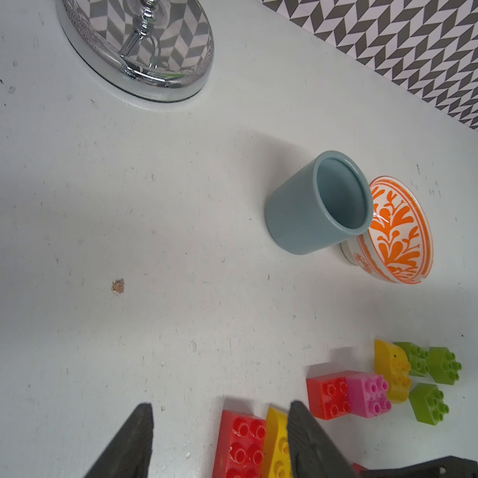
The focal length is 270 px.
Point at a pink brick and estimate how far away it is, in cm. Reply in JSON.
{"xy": [368, 385], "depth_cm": 24.9}
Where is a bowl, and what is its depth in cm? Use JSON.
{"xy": [392, 251], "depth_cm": 33.7}
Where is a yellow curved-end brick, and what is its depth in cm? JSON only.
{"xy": [392, 365], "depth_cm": 30.2}
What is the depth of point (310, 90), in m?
0.39
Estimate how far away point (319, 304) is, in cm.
29.8
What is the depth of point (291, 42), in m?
0.39
